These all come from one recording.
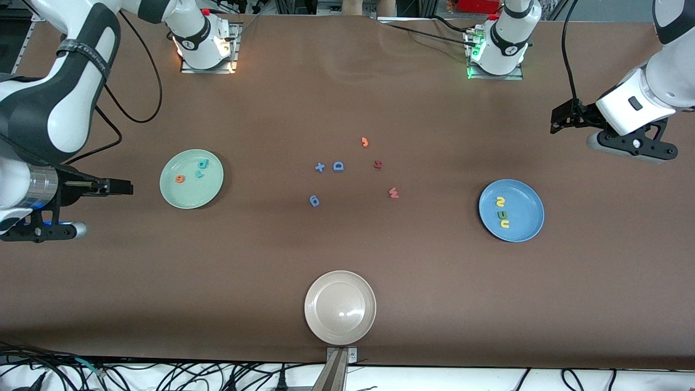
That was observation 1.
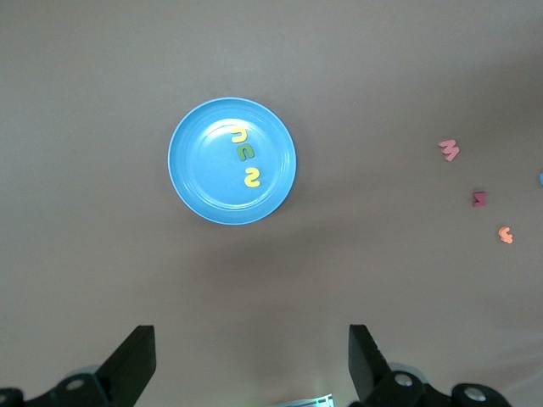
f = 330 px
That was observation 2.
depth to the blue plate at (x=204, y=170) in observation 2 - 52.6 cm.
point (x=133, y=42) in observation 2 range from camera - 48.3 cm.
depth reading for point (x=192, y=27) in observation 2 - 48.3 cm.
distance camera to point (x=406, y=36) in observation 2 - 50.0 cm.
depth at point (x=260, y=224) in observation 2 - 55.9 cm.
